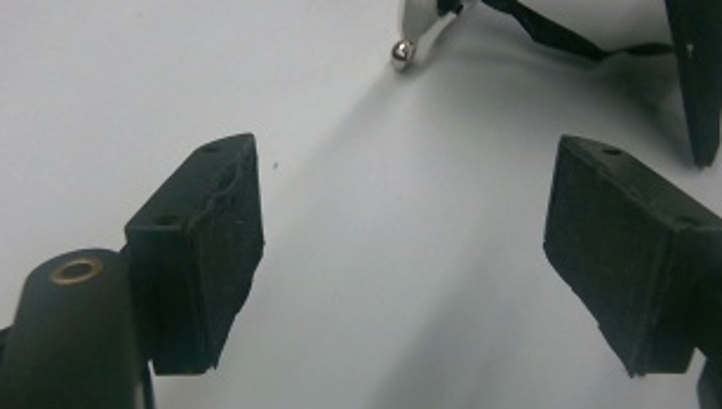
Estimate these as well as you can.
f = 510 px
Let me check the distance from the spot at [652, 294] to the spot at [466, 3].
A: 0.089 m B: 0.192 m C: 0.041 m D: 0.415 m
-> B
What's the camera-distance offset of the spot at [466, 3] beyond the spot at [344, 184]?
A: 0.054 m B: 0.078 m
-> A
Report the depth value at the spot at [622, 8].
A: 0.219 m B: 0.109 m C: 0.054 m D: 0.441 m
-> A
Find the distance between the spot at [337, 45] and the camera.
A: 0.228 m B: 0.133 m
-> A
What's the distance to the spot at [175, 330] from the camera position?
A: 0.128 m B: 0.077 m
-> B
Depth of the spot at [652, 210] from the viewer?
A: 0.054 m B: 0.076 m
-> B
